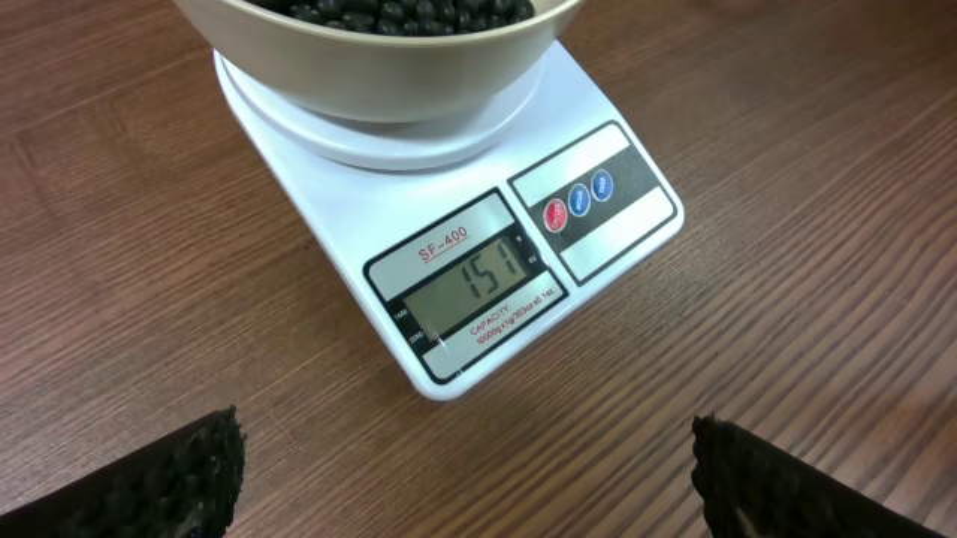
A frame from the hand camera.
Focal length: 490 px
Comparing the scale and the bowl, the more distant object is the scale.
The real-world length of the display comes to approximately five centimetres.
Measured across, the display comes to two centimetres.
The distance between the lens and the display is twenty centimetres.
